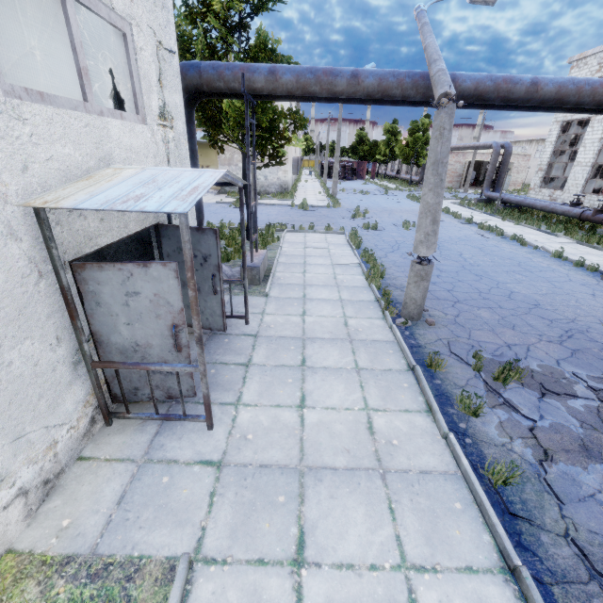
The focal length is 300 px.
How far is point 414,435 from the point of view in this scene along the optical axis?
14.0ft

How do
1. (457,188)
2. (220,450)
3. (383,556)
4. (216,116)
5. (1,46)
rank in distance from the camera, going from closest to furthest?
(383,556) → (220,450) → (1,46) → (216,116) → (457,188)

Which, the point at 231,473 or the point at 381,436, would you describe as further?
the point at 381,436

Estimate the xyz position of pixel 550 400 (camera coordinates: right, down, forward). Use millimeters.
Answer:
(4136, 1650, 5004)

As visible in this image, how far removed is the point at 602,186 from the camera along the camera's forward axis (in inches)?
1081

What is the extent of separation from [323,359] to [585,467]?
389 cm

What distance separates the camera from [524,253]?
13305mm

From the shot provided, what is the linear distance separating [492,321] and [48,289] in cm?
856

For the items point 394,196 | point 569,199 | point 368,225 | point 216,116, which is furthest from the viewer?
point 394,196

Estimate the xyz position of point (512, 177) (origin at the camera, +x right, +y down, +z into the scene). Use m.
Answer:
(31.10, -18.30, 44.53)

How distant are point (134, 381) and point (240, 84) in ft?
22.2

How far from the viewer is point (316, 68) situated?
683 centimetres

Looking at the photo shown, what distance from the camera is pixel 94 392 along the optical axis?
395 centimetres

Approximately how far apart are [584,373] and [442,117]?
5654mm

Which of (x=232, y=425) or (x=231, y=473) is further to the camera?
(x=232, y=425)

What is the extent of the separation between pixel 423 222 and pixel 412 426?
428 cm

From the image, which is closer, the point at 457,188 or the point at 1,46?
the point at 1,46

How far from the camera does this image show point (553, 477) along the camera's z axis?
3.70 meters

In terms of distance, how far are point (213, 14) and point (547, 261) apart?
50.2 ft

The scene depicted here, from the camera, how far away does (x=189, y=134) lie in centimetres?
827

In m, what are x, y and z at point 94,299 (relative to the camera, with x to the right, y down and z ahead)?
(-2.57, -0.03, 3.75)

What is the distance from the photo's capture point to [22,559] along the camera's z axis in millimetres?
2826

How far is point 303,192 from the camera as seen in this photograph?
32.6 meters
